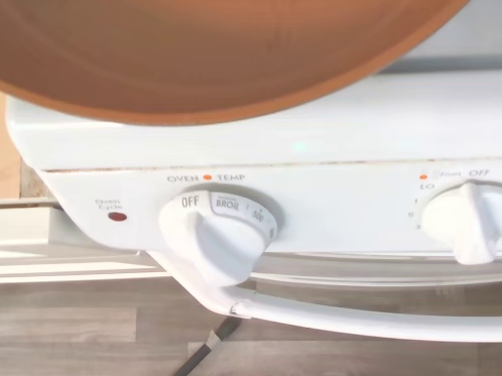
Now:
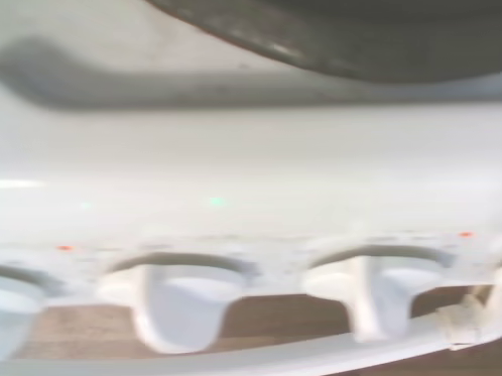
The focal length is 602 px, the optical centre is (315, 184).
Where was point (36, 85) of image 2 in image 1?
out of view
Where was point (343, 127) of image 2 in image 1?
out of view
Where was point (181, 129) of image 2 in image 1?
out of view
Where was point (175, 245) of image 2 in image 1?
out of view
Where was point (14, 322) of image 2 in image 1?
[495, 237]
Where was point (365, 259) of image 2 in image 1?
out of view
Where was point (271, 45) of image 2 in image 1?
out of view
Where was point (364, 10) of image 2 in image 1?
out of view
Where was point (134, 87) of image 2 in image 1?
out of view
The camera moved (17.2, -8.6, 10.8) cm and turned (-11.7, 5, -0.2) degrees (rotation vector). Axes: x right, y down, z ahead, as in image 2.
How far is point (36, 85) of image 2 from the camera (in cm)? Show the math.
Match in image 1: out of view, so can't triangulate
Estimated depth ~ 15.5 cm
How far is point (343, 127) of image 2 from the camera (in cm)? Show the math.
Match in image 1: out of view, so can't triangulate
Estimated depth ~ 15.1 cm
